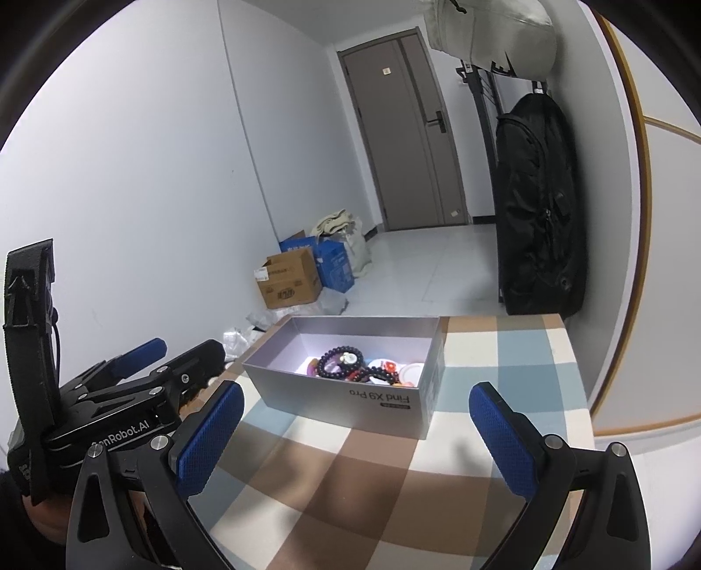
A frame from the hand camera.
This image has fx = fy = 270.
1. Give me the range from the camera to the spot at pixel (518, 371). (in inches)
Maybe 9.1 inches.
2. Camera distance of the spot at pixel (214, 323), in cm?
It's 108.4 centimeters away.
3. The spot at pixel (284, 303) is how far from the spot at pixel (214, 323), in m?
approx 0.352 meters
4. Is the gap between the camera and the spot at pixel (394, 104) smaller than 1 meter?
No
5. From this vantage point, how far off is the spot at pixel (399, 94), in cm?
It's roughly 189.2 centimeters from the lens.
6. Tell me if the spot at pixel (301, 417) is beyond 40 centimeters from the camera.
No
